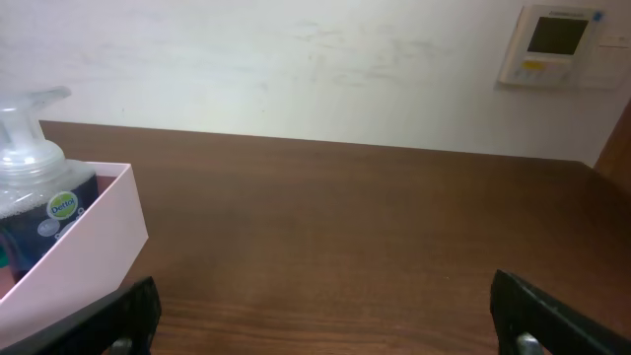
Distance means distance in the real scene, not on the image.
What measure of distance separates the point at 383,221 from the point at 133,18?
521mm

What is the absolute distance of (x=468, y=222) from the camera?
429 mm

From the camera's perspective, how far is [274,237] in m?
0.37

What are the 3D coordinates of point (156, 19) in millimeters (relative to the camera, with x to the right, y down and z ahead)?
(-262, -264, 533)

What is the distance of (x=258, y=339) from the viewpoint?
0.26m

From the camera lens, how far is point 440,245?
1.257 feet

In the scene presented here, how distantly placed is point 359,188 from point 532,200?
27.2 centimetres

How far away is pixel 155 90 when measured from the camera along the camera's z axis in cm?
58.9

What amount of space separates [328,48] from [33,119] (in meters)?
0.43

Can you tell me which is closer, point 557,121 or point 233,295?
point 233,295

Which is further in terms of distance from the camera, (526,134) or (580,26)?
(526,134)

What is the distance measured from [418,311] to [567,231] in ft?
0.93

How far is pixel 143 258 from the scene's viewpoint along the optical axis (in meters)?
0.33

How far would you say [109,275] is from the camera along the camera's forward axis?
27.6 cm

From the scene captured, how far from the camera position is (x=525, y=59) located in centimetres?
54.6

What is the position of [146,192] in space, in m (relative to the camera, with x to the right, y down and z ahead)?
(-0.224, 0.022, 0.430)

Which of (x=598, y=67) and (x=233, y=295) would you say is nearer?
(x=233, y=295)

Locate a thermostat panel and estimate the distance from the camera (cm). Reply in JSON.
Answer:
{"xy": [557, 44], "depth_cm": 53.4}
